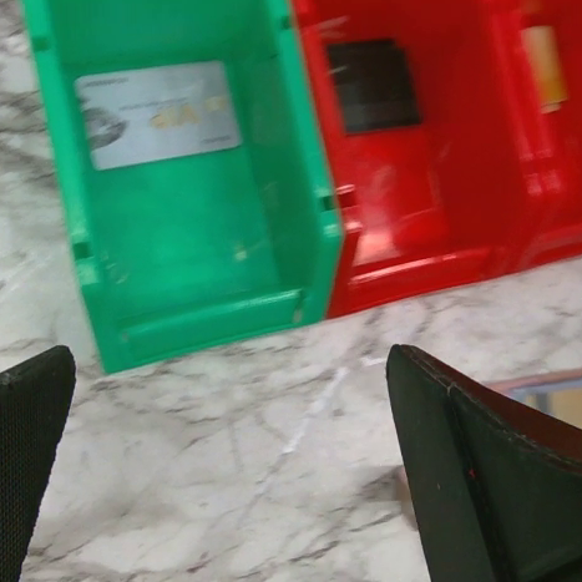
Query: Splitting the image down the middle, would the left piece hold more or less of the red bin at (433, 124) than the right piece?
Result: less
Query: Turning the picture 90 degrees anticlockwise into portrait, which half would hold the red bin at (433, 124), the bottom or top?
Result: top
